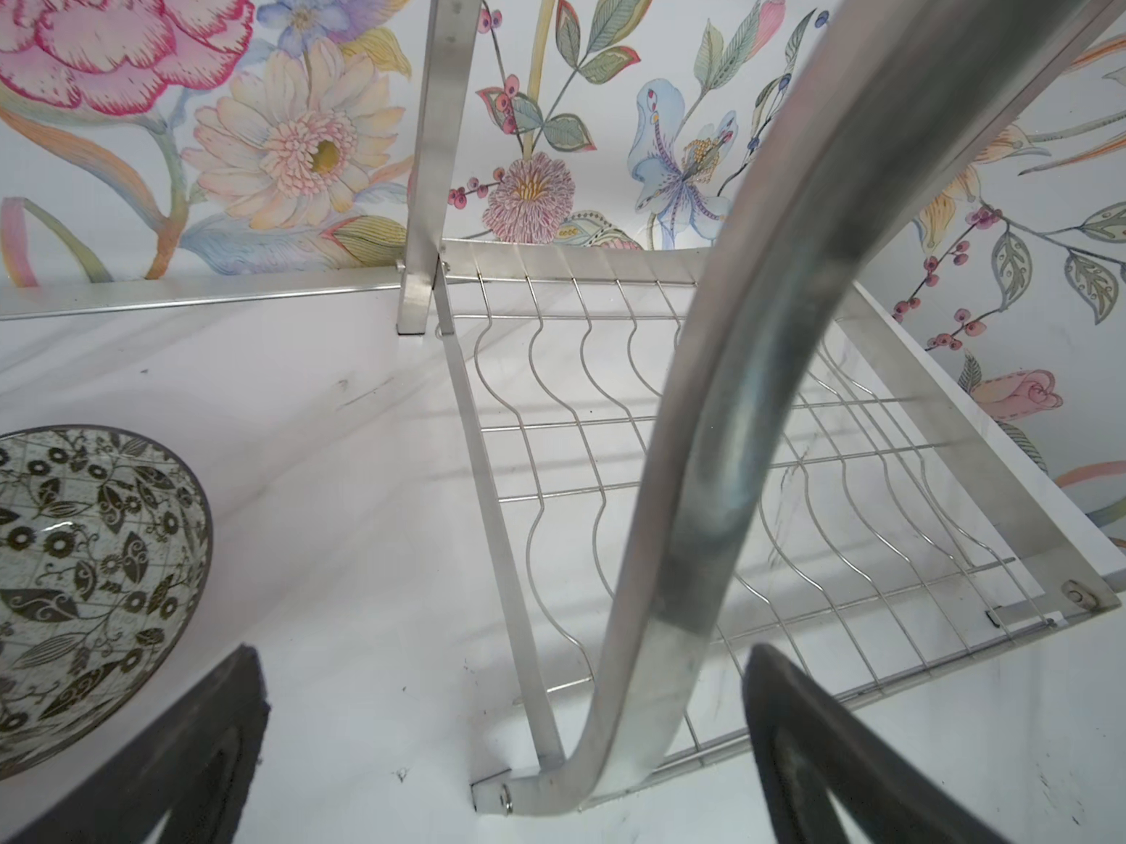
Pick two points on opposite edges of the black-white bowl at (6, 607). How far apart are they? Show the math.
Real span ≈ 11.7 cm
Edges: (15, 432), (15, 774)
Span in the image = 774 − 432 = 342 px
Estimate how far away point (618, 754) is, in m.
0.106
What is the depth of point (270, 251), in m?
0.374
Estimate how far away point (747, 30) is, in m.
0.402
